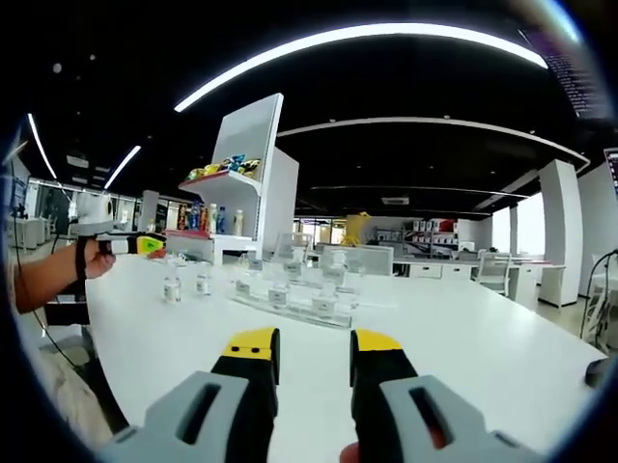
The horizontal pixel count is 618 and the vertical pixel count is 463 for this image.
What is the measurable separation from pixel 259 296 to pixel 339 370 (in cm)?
29.6

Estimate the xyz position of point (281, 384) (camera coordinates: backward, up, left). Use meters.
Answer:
(-0.189, -0.180, 0.042)

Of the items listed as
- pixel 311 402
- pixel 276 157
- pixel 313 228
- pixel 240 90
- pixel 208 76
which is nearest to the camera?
pixel 311 402

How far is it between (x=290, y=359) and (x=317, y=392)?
0.267 ft

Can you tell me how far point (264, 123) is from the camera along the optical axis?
137.6 centimetres

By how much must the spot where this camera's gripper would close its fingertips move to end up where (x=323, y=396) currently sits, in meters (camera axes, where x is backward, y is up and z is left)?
(-0.044, -0.127, 0.004)

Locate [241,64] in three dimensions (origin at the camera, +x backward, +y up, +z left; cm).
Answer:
(-139.5, 165.4, 73.9)

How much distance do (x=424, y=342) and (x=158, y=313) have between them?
20.42 inches

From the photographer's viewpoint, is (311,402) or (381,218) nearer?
(311,402)

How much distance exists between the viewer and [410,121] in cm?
238.7

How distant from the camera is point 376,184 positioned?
4.944m

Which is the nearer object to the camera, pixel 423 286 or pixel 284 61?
pixel 423 286

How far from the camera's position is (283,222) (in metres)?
3.730

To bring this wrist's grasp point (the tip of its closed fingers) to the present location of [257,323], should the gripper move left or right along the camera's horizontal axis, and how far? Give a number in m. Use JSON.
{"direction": "left", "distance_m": 0.131}

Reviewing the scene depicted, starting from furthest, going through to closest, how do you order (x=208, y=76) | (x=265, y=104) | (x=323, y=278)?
(x=208, y=76) > (x=265, y=104) > (x=323, y=278)

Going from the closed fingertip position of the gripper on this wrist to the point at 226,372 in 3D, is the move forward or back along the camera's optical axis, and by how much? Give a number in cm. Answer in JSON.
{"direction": "back", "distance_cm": 6.7}

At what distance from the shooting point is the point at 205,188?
1.310m

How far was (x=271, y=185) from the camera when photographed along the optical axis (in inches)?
134.26

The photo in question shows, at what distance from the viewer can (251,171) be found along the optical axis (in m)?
1.320

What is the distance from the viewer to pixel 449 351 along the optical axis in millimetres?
247

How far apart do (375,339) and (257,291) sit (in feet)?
1.412

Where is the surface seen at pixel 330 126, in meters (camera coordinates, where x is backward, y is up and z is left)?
(-2.952, 1.681, -0.218)

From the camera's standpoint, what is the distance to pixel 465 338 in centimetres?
28.2

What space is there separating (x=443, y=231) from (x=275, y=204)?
15.084 ft

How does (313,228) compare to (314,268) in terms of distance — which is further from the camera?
(313,228)

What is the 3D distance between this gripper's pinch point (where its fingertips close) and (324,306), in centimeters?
29.6

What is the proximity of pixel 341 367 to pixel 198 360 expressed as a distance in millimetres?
196
